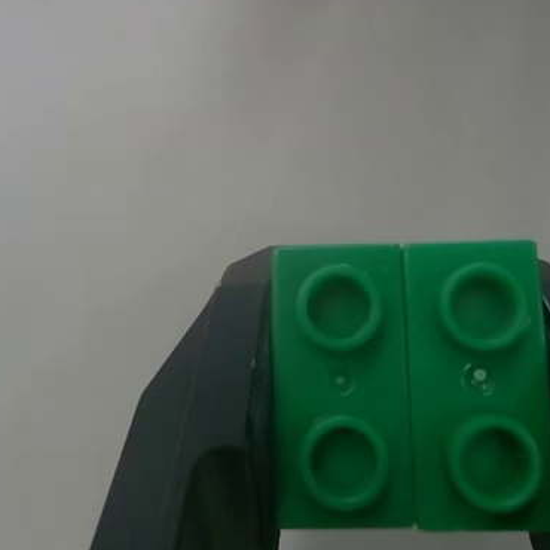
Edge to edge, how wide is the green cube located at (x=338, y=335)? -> Approx. 0.016 meters
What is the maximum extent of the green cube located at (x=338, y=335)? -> Approx. 0.033 meters
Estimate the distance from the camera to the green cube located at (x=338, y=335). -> Approx. 0.071 meters
